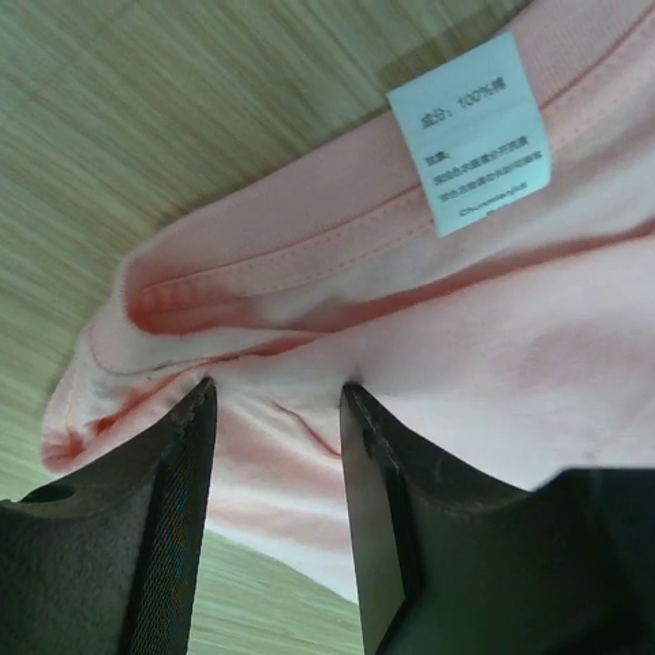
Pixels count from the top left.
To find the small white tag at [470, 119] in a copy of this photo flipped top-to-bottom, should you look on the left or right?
right
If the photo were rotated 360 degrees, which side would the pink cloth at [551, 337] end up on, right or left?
right
